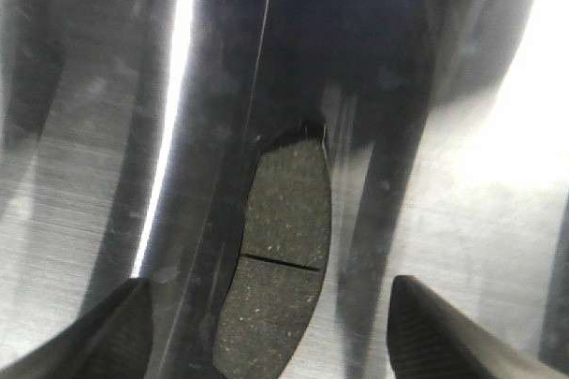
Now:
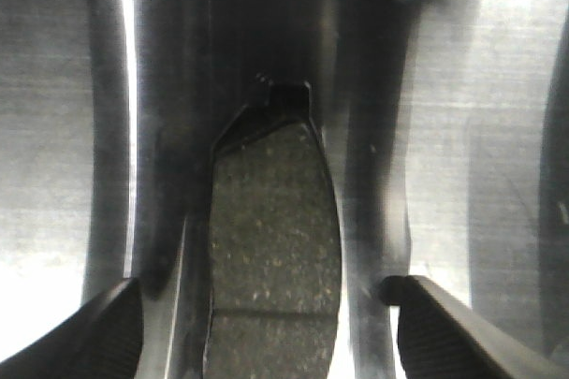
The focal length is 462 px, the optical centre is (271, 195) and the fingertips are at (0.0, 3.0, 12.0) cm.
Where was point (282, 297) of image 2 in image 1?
[287, 251]
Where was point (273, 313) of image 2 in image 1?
[279, 262]
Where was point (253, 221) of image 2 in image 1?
[277, 195]
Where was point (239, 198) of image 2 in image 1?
[271, 179]
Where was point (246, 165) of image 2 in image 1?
[280, 159]
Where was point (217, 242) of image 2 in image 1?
[252, 206]
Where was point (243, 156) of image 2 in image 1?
[279, 153]
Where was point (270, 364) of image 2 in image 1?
[271, 301]
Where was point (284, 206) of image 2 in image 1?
[298, 188]
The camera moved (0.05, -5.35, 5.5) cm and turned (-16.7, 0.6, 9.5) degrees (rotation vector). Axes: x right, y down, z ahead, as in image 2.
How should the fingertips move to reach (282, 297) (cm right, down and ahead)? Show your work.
In image 1: (287, 251)
Lens distortion: small
Corrected for the turn = (287, 251) rotated by (16.7, -0.6, -9.5) degrees = (280, 113)
Disparity in y = 113 - 297 = -184 px
Pixels from centre = 113 - 195 = -82 px
Depth = (focal length × move down - pixels from centre × move ahead) / disparity = (462 × (-5.35) - (-82) × 5.5) / (-184) = (-2471.7 - (-451)) / (-184) = -2020.7 / (-184) = 11.0 cm
Right of the camera = (x - centre x) × depth / focal length = (282 - 271) × 11.0 / 462 = 0.3 cm
Down from the camera = (y - centre y) × depth / focal length = (297 - 195) × 11.0 / 462 = 2.4 cm
Offset = (right, down, depth) - fingertips = (0.3, 2.4, 11.0) - (0.0, 3.0, 12.0) = (0.3, -0.6, -1.0) cm
Is that point where the fingertips would close? yes
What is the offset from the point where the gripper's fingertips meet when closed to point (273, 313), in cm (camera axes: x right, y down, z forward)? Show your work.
In image 1: (279, 262)
Lens distortion: small
Corrected for the turn = (279, 262) rotated by (16.7, -0.6, -9.5) degrees = (274, 125)
Disparity in y = 125 - 313 = -188 px
Pixels from centre = 125 - 195 = -70 px
Depth = (focal length × move down - pixels from centre × move ahead) / disparity = (462 × (-5.35) - (-70) × 5.5) / (-188) = (-2471.7 - (-385)) / (-188) = -2086.7 / (-188) = 11.1 cm
Right of the camera = (x - centre x) × depth / focal length = (273 - 271) × 11.1 / 462 = 0.0 cm
Down from the camera = (y - centre y) × depth / focal length = (313 - 195) × 11.1 / 462 = 2.8 cm
Offset = (right, down, depth) - fingertips = (0.0, 2.8, 11.1) - (0.0, 3.0, 12.0) = (0.0, -0.2, -0.9) cm
Is that point where the fingertips would close? yes
